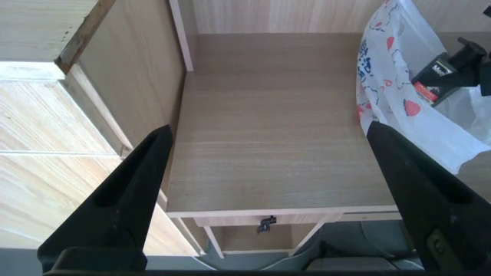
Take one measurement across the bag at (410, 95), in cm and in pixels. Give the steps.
Physical size: about 28.4 cm
Edges: (363, 36), (464, 162)
Size in pixels = sqrt((464 - 363)^2 + (162 - 36)^2) = 161 px
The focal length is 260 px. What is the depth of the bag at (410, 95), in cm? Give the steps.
Depth = focal length * physical size / size in pixels = 260 * 28.4 / 161 = 45.9 cm
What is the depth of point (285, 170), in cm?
43.0
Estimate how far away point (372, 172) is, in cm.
42.9
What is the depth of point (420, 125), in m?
0.388
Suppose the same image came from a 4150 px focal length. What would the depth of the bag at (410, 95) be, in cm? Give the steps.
Depth = focal length * physical size / size in pixels = 4150 * 28.4 / 161 = 732.0 cm
